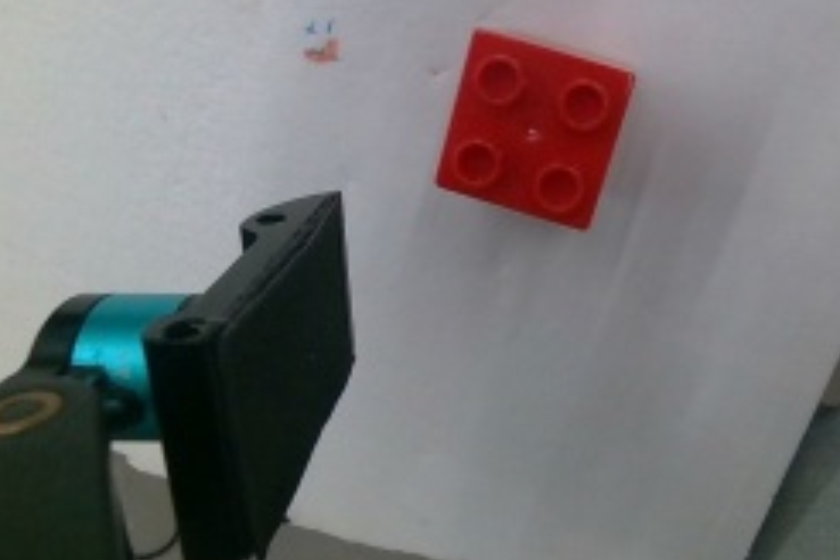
1. How wide does the hand have to open to take the red four-stud brick?
That'd be about 3.1 cm.
2. What's the distance to the white table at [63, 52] from the camera position?
That's 19.0 cm.
3. I'm wondering how far the red four-stud brick at [541, 128] is from the white table.
They're about 13.6 cm apart.
